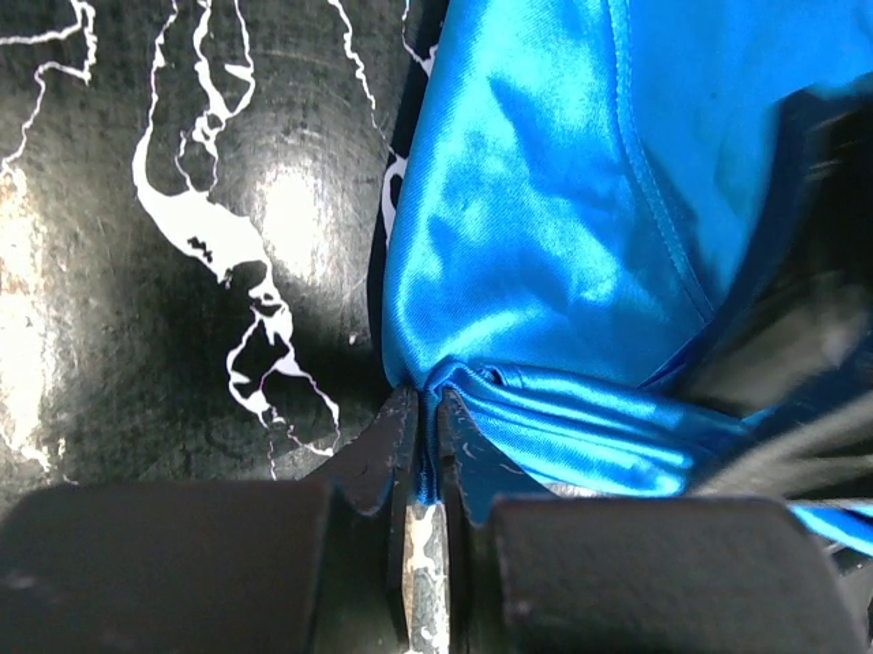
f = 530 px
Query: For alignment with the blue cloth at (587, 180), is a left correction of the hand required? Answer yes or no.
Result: no
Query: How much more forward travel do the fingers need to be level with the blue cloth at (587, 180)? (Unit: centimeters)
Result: 5.5cm
